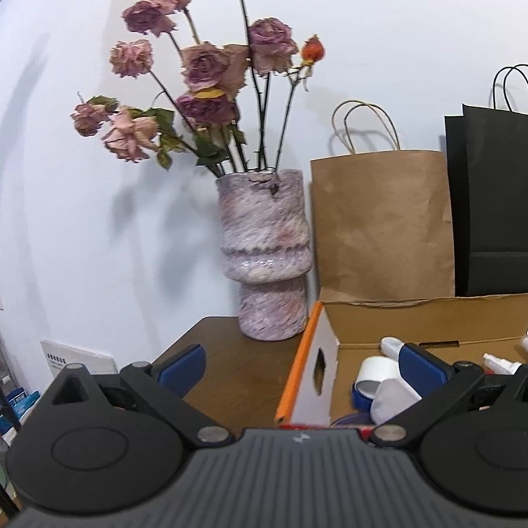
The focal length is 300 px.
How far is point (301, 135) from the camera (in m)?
0.471
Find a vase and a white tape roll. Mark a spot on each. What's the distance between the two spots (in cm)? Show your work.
Vase: pixel (267, 250), depth ≈ 39.4 cm
White tape roll: pixel (375, 369), depth ≈ 25.7 cm
Difference in the image plane ≈ 16.0 cm
Depth difference = 39.4 - 25.7 = 13.7 cm
Total distance = √(difference in the image plane² + depth difference²) = √(16.0² + 13.7²) = 21.1 cm
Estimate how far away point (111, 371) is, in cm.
69.5
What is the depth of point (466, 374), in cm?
8.6
